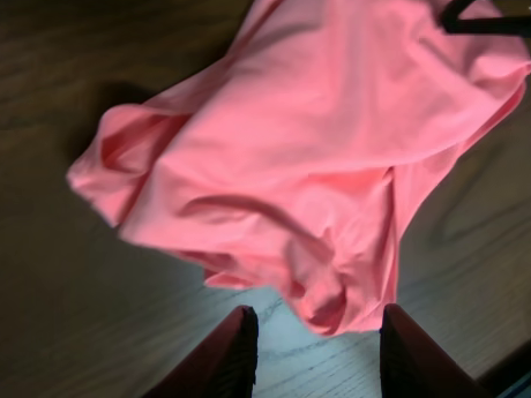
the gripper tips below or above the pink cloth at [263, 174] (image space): below
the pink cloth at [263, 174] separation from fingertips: 16.8 centimeters
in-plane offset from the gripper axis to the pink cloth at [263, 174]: 3.1 centimeters left, 3.0 centimeters down
